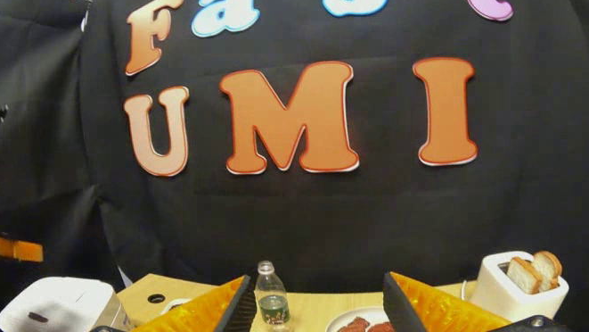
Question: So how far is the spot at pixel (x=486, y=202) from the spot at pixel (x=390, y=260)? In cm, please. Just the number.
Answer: 34.6

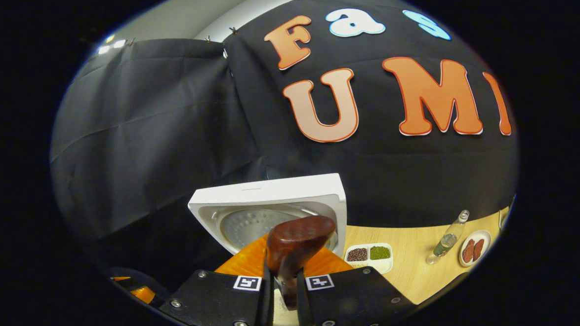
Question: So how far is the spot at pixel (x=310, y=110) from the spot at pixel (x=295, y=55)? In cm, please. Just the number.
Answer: 30.9

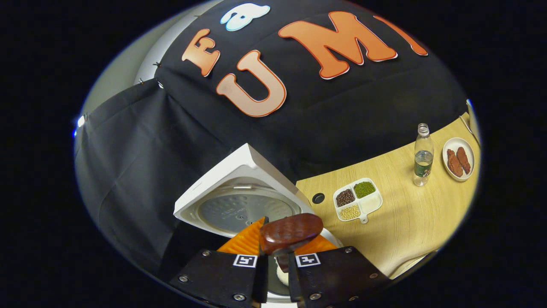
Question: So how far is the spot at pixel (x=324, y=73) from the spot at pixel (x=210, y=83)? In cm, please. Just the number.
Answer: 56.8

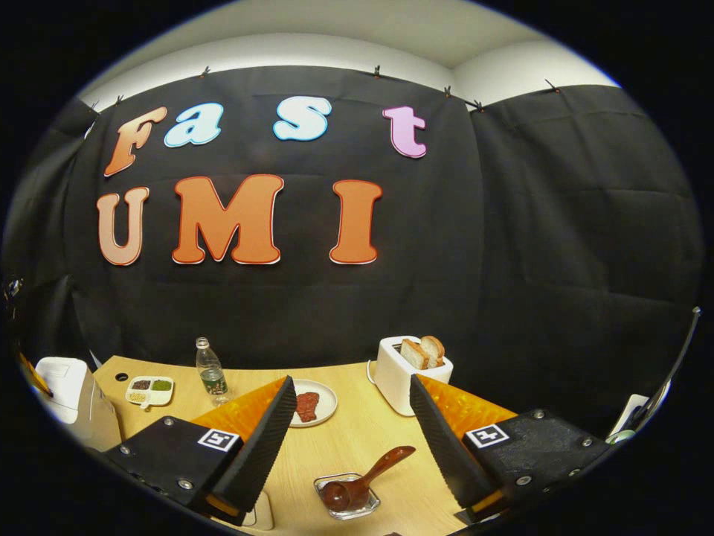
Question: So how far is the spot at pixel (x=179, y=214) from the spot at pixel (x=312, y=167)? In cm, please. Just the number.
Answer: 49.8

